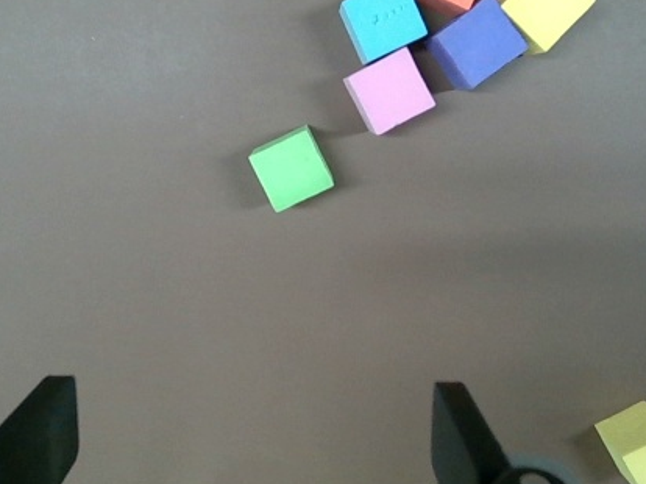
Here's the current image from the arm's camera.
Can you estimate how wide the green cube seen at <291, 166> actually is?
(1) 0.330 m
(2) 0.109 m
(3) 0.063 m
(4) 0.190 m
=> 3
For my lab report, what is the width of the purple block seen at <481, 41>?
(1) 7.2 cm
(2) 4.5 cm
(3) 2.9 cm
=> 1
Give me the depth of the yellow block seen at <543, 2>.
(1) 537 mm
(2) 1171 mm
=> 1
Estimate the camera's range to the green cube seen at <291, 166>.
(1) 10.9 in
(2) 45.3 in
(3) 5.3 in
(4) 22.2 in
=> 4
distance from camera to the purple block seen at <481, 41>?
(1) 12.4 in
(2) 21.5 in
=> 2
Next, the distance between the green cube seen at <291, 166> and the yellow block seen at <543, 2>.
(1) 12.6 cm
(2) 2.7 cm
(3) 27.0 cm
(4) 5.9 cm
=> 3
